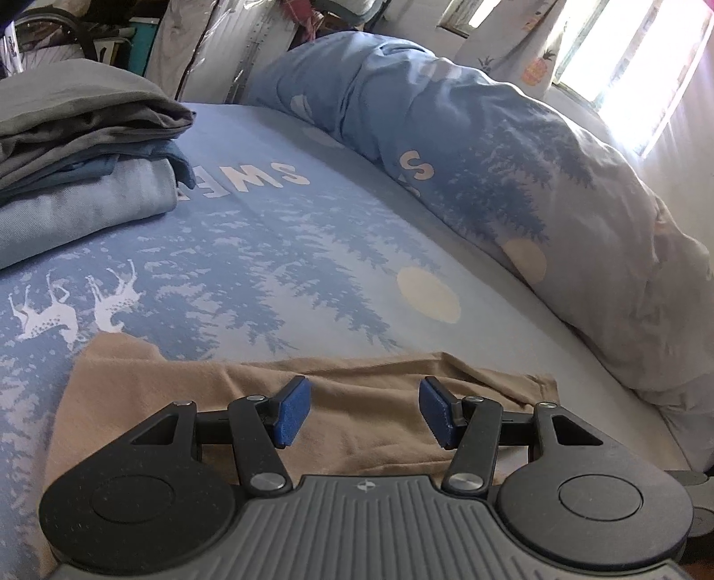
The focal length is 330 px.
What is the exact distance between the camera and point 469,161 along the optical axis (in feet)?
1.524

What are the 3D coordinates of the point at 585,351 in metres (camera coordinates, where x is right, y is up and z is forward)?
(0.345, -0.075, 0.453)

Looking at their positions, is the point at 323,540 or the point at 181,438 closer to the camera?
the point at 323,540

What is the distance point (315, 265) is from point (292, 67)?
21.74 inches

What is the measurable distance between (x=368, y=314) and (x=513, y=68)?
3.468ft

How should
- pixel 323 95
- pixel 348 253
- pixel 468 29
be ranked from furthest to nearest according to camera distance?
1. pixel 468 29
2. pixel 323 95
3. pixel 348 253

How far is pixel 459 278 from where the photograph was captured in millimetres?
402

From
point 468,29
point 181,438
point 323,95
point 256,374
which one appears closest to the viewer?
point 181,438

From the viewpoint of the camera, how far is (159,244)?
20.2 cm

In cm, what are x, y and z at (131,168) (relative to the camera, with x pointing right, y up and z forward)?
(-16.5, 9.4, 17.1)

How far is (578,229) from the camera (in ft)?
1.396

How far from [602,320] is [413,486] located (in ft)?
1.717

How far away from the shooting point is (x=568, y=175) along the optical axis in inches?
17.03

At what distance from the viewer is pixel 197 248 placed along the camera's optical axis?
0.221m

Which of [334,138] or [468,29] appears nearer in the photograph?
[334,138]

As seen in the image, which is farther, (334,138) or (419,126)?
(334,138)

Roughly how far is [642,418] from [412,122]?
2.129 ft

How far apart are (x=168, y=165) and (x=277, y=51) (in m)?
0.816

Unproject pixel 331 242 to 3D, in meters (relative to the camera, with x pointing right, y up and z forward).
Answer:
(-0.038, 0.060, 0.319)

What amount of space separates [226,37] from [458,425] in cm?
93.8

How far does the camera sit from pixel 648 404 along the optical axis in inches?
18.82

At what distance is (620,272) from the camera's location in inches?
16.33

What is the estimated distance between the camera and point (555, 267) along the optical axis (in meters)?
0.450
